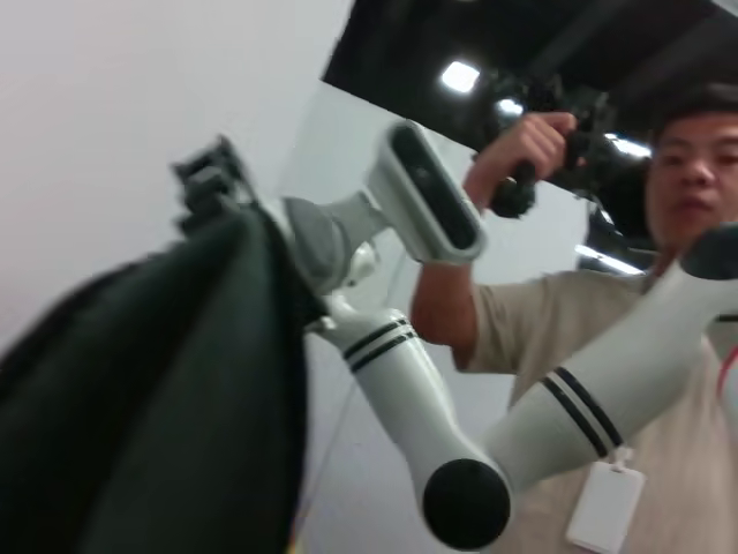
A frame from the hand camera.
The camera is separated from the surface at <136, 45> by 84.6 cm.
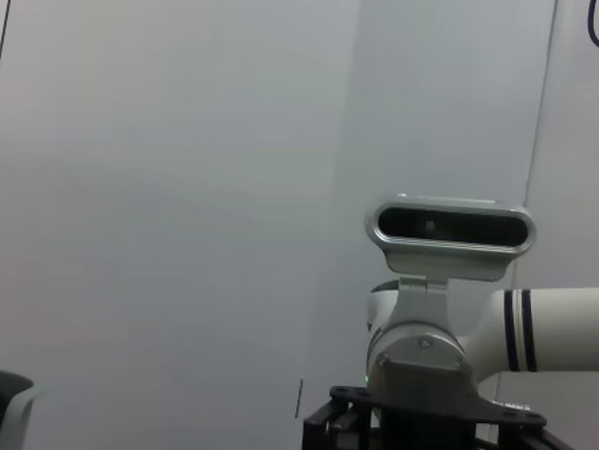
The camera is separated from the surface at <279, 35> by 92.2 cm.
